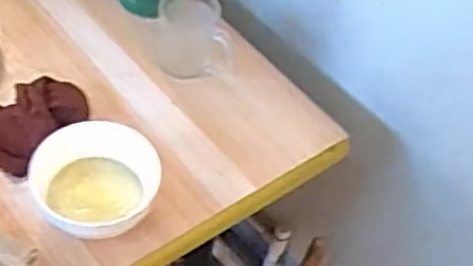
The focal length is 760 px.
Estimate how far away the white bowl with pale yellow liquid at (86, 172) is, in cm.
85.3
